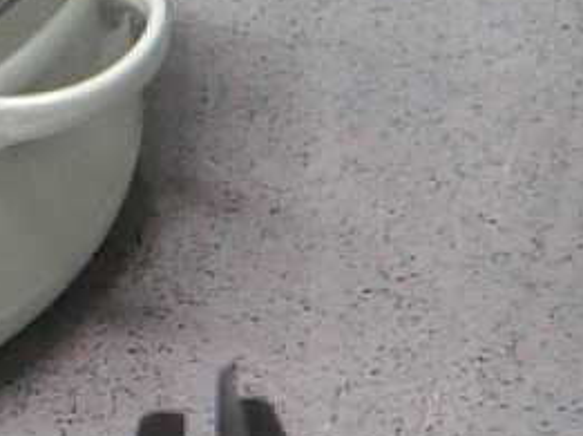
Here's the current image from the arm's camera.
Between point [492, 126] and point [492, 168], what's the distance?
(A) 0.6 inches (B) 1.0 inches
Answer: B
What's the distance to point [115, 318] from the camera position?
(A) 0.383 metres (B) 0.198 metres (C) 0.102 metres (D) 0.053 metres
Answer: A
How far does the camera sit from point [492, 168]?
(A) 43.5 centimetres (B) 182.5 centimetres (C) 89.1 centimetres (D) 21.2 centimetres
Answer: A
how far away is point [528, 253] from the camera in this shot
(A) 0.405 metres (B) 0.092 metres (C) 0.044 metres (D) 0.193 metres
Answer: A
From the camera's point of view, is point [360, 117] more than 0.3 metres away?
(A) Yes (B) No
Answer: A
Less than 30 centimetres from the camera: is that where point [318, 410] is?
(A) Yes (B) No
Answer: B
